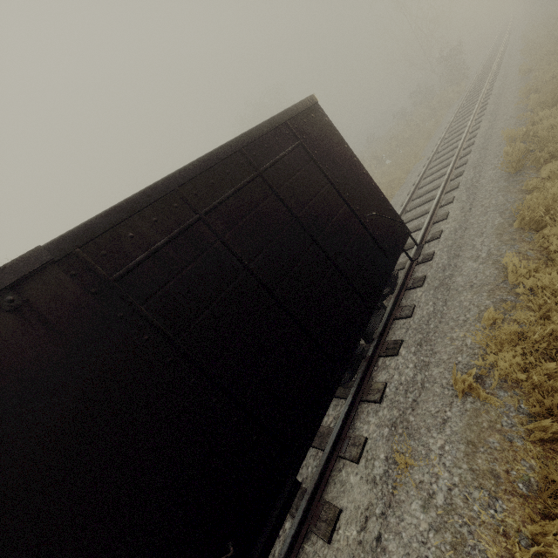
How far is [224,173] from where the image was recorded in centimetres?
395

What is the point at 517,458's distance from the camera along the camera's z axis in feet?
10.9

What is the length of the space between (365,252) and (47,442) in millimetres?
5004

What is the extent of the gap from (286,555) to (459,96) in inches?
1305

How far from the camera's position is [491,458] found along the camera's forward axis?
3398 mm

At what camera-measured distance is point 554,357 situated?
13.3 ft

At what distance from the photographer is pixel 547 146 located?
8.46 m

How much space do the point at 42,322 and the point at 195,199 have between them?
207 cm

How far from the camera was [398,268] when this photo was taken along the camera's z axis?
7934mm

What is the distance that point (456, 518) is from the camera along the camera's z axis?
313 centimetres

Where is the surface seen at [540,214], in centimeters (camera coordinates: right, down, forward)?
(559, -137, 596)

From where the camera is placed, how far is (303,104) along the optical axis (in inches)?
211

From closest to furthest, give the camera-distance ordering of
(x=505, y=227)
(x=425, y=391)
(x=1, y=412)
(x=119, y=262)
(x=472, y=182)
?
(x=1, y=412), (x=119, y=262), (x=425, y=391), (x=505, y=227), (x=472, y=182)

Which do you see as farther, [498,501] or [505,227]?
[505,227]

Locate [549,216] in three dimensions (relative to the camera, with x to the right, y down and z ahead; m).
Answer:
(6.02, -1.39, 6.21)

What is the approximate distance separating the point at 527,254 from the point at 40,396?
26.0 ft

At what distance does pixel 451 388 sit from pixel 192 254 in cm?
432

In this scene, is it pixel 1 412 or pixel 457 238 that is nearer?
pixel 1 412

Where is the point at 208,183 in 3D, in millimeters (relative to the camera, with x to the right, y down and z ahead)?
(-947, -1289, 3766)

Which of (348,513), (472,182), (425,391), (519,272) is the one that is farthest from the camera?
(472,182)

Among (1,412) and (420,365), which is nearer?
(1,412)

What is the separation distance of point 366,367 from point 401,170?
56.4 ft

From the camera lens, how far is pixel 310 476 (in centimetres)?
465
